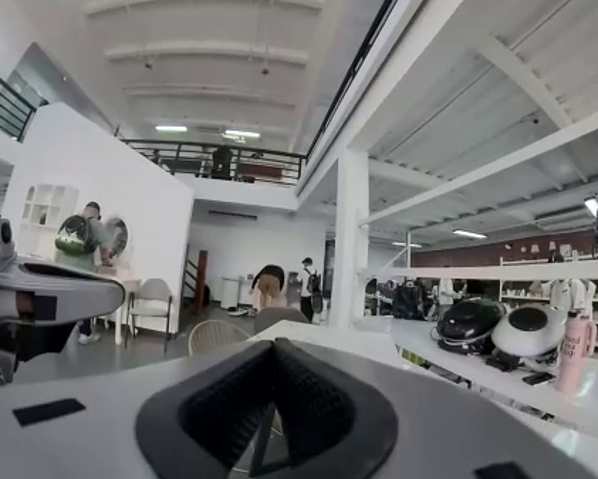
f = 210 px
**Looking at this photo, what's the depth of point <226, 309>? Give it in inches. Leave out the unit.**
175.6

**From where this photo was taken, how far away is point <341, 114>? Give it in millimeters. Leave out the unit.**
1936

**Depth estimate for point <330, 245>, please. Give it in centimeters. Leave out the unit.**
593.3

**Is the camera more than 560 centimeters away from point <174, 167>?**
No.

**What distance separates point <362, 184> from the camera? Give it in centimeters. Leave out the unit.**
201.2

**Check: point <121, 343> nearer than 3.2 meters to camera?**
Yes.

